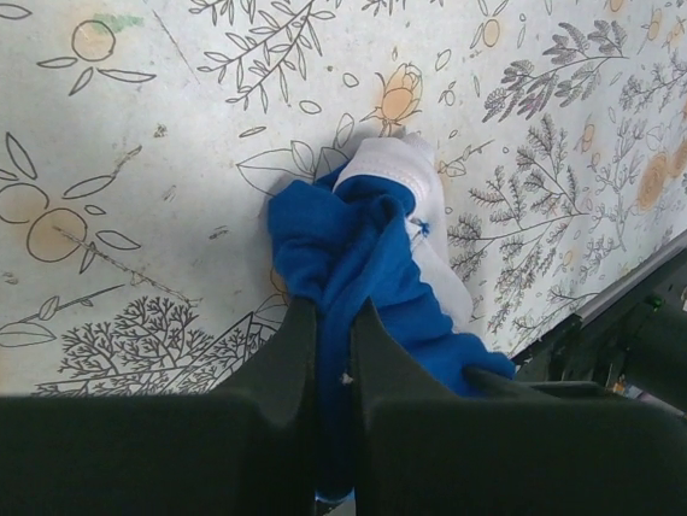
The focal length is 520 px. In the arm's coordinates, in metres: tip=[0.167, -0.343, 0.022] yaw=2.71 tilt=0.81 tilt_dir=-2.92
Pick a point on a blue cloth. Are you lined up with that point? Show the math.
Blue cloth: at (341, 244)
Where the gripper would land if lowered vertically: (302, 274)
Error right in the image: about -0.001 m
Error up in the image: about 0.018 m
Image right, in the arm's axes = (cos(yaw), sin(yaw)) = (cos(2.71), sin(2.71)) = (-0.908, 0.418)
Image up, in the arm's axes = (-sin(yaw), cos(yaw)) = (-0.418, -0.908)
Move = error right * image right + error up * image up = -0.001 * (-0.908, 0.418) + 0.018 * (-0.418, -0.908) = (-0.007, -0.017) m
Target = tip + move = (0.167, -0.343) + (-0.007, -0.017) = (0.160, -0.360) m
Length of the move = sqrt((-0.007)^2 + (-0.017)^2) = 0.018 m
Lined up (within 0.02 m)? 0.018 < 0.02, so yes
